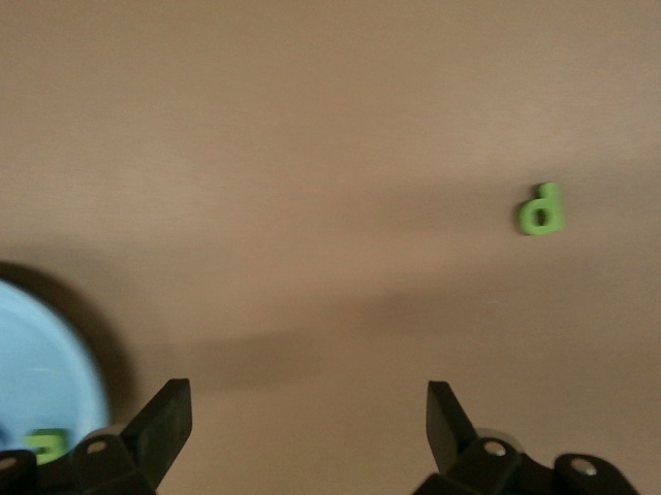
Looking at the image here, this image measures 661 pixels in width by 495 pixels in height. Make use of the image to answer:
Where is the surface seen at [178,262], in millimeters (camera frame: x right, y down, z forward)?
(-105, 7, 269)

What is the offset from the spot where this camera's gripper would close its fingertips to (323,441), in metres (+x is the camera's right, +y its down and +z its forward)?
(0.003, 0.075, 0.123)

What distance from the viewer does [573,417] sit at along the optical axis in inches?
11.27

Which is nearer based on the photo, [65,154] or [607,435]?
[65,154]

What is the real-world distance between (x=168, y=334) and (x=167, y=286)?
0.113 ft

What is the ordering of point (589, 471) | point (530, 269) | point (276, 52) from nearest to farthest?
1. point (589, 471)
2. point (276, 52)
3. point (530, 269)

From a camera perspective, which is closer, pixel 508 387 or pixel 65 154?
pixel 65 154

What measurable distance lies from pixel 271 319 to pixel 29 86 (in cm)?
21.5

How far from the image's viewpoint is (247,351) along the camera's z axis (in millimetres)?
278

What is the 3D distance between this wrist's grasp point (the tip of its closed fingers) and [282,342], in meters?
0.116

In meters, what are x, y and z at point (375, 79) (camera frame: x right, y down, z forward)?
(0.026, -0.110, 0.254)

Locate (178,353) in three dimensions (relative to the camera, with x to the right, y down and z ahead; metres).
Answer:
(-0.108, 0.071, 0.278)

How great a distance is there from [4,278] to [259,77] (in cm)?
21.9

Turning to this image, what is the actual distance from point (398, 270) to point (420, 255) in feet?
0.060

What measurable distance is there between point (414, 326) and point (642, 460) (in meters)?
0.198

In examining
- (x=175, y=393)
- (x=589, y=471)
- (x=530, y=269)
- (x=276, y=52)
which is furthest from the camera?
(x=530, y=269)

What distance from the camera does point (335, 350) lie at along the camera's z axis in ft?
0.912

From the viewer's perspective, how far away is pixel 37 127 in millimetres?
256

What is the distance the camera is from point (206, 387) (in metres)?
0.281

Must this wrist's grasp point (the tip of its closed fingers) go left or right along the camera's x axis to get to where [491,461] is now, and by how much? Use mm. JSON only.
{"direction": "right", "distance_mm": 50}

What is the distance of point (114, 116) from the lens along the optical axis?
0.256 meters

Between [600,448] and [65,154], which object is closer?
[65,154]

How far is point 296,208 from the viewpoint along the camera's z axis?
0.869ft

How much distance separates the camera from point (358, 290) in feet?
0.894

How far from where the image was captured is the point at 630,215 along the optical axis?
0.267 m

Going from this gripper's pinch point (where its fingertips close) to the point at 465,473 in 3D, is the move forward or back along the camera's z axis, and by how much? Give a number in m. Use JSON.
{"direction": "back", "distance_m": 0.072}

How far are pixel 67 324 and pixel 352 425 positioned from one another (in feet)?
0.693
